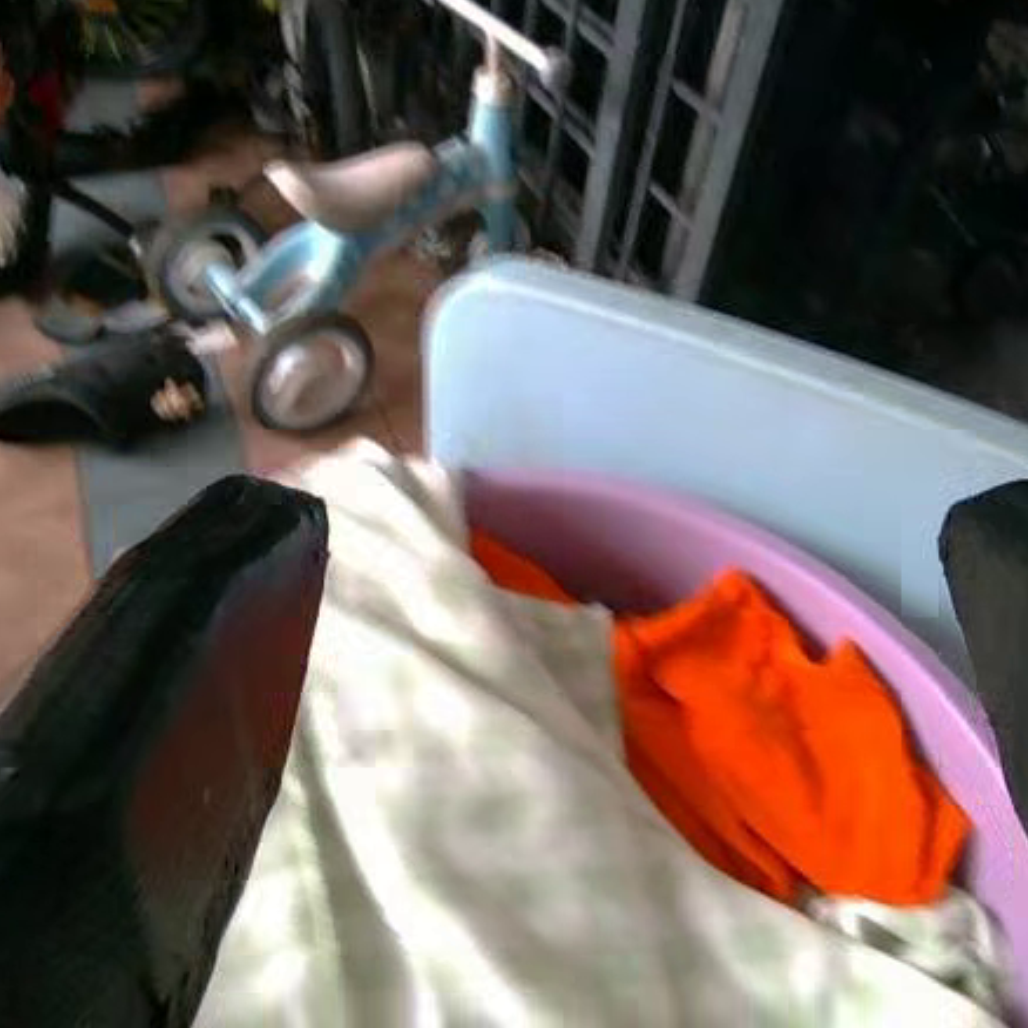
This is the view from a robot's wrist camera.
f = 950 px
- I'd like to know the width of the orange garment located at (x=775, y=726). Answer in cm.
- 11.7 centimeters, roughly.
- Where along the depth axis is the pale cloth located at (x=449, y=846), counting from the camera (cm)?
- Looks like 26.7 centimeters.
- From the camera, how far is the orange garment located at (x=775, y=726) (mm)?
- It's roughly 332 millimeters from the lens.
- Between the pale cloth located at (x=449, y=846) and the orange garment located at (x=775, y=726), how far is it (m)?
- About 0.125 meters apart.
